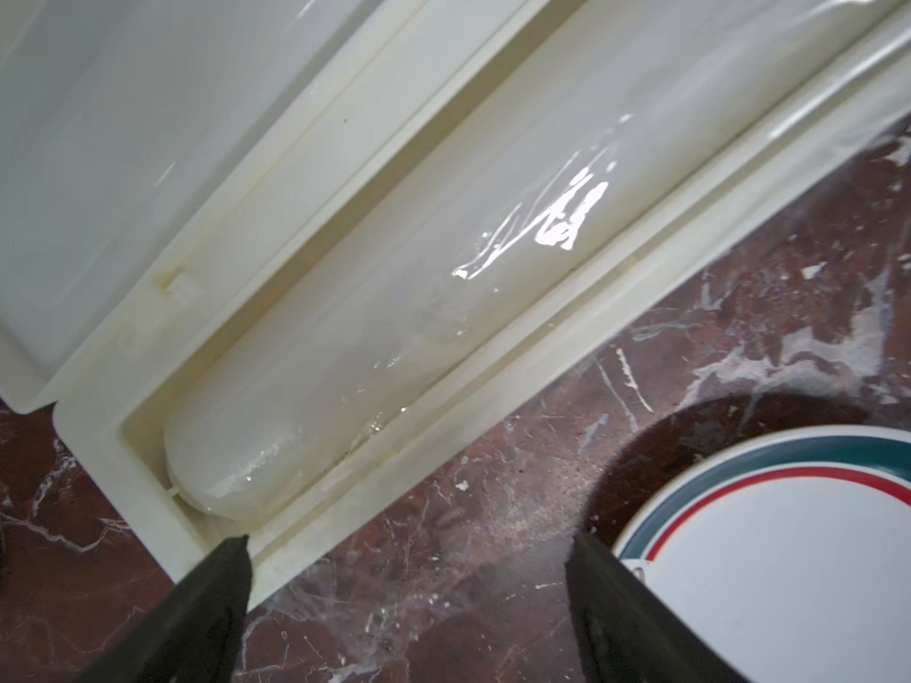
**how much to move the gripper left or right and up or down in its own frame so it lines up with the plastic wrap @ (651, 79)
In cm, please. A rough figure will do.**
right: 6 centimetres / up: 10 centimetres

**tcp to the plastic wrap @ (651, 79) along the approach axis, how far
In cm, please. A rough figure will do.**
5 centimetres

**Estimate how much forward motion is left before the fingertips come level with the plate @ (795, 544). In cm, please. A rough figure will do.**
5 centimetres

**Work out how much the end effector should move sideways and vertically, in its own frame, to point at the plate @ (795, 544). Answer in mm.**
right: 173 millimetres / down: 66 millimetres

